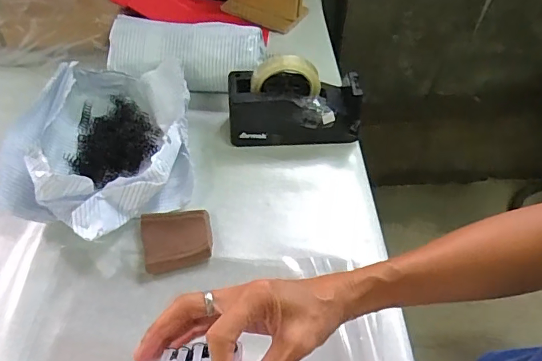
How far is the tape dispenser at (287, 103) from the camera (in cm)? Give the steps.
Opposite edges: (228, 106), (362, 102)
True size ≈ 20.6 cm
Apparent size = sqrt((362 - 228)^2 + (106 - 102)^2) = 134 px
Focal length ≈ 460 px
Distance = focal length * true size / apparent size = 460 * 20.6 / 134 = 70.7 cm
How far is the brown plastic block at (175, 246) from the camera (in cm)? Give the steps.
Opposite edges: (141, 242), (212, 242)
True size ≈ 9.5 cm
Apparent size = 212 - 141 = 71 px
Distance = focal length * true size / apparent size = 460 * 9.5 / 71 = 61.5 cm
